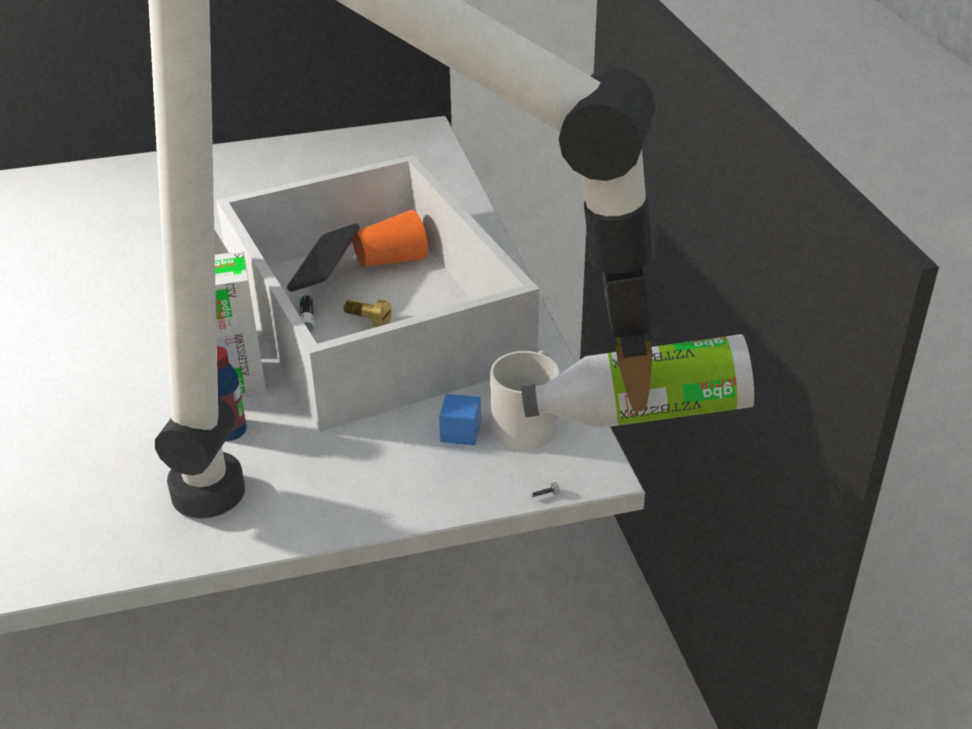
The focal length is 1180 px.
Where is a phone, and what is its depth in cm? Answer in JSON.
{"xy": [323, 257], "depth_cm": 163.7}
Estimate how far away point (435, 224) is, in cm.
170.6
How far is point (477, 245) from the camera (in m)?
1.575
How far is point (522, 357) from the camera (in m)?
1.417
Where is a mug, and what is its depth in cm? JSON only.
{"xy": [510, 403], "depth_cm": 136.5}
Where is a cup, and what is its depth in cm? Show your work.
Location: (392, 240)
Opposite edges: (356, 254), (425, 231)
Span in pixels = √((425 - 356)² + (254 - 231)²) = 73 px
Physical span ≈ 10.4 cm
Depth = focal length × physical span / span in pixels = 1180 × 10.4 / 73 = 168.1 cm
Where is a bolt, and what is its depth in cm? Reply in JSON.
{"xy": [551, 489], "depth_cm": 133.6}
